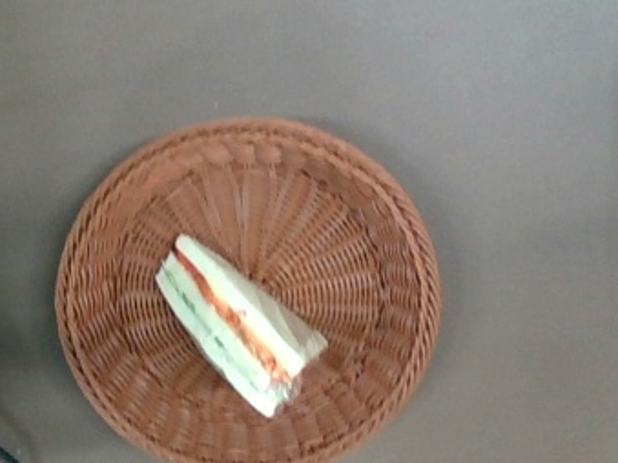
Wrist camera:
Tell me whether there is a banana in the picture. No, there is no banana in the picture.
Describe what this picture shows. A wedge-shaped sandwich with white bread and orange and green filling layers lies in a round brown woven basket on a plain grey surface.
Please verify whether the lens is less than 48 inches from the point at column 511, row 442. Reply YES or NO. YES
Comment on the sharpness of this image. The image is somewhat soft and low in resolution, with fine details slightly blurred.
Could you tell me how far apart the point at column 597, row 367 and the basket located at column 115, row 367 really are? 16.5 inches
